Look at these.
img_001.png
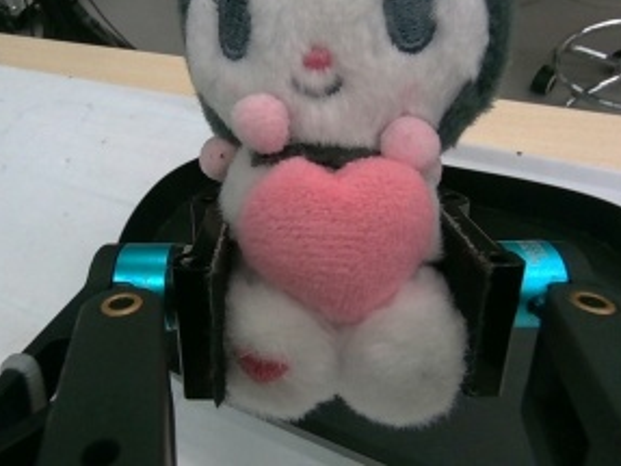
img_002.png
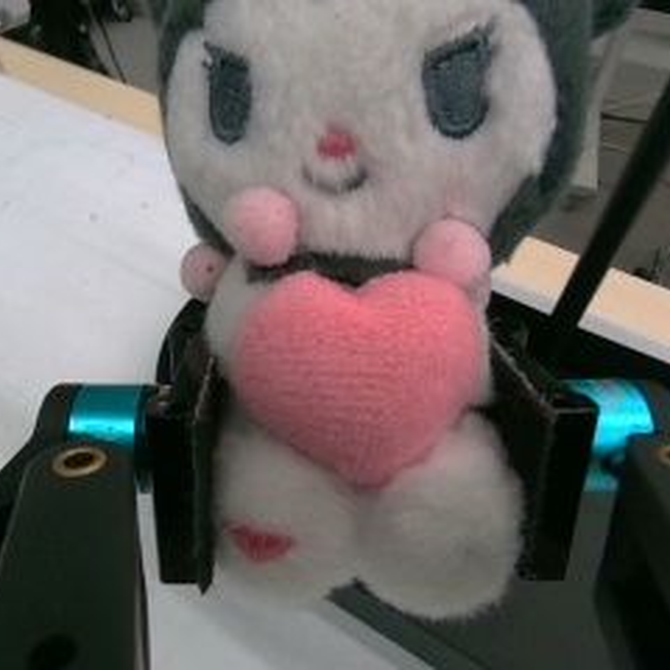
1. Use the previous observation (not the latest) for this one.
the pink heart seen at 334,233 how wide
It measures about 0.029 metres.
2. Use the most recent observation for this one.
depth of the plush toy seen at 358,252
Somewhere near 0.079 metres.
